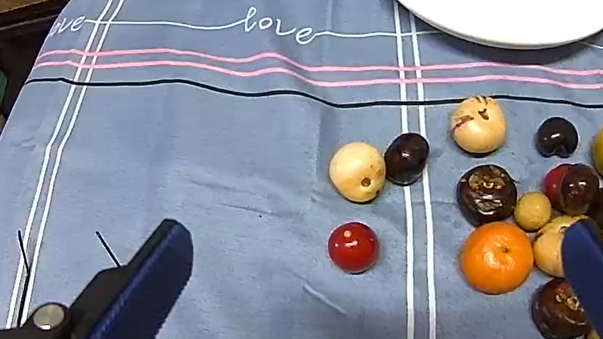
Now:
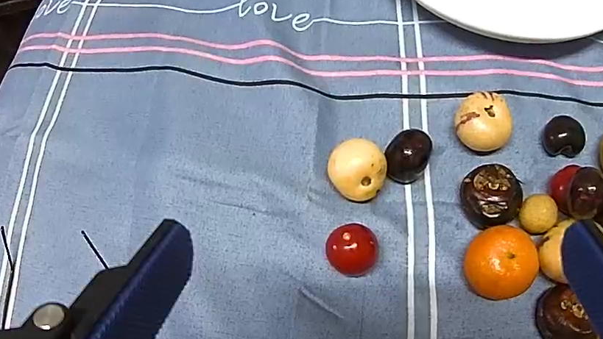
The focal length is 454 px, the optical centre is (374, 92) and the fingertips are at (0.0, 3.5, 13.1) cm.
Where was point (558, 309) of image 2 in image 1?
[553, 301]
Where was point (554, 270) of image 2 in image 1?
[550, 265]
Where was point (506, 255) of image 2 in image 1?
[500, 249]
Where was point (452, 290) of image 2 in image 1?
[450, 285]
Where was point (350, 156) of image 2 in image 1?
[351, 158]
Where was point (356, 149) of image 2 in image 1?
[356, 152]
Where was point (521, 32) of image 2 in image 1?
[515, 39]
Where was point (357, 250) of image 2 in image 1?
[358, 247]
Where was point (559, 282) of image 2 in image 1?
[556, 276]
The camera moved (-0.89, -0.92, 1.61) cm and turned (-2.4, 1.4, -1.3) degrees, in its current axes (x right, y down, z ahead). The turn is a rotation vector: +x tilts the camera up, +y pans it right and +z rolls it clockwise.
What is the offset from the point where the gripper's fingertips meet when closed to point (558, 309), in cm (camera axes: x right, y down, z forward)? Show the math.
In image 1: (553, 301)
Lens distortion: too large to triangulate
Depth: about 22.6 cm
Right of the camera: about 10.7 cm
Down from the camera: about 12.6 cm
From the fingertips = (right, down, depth) - fingertips = (10.7, 12.6, 22.6) - (0.0, 3.5, 13.1) = (10.7, 9.1, 9.5) cm
Between the fingers? no
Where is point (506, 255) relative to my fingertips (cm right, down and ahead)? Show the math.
In image 1: (500, 249)
Lens distortion: too large to triangulate
Depth: about 23.5 cm
Right of the camera: about 7.4 cm
Down from the camera: about 9.2 cm
From the fingertips = (right, down, depth) - fingertips = (7.4, 9.2, 23.5) - (0.0, 3.5, 13.1) = (7.4, 5.7, 10.4) cm
Between the fingers? no
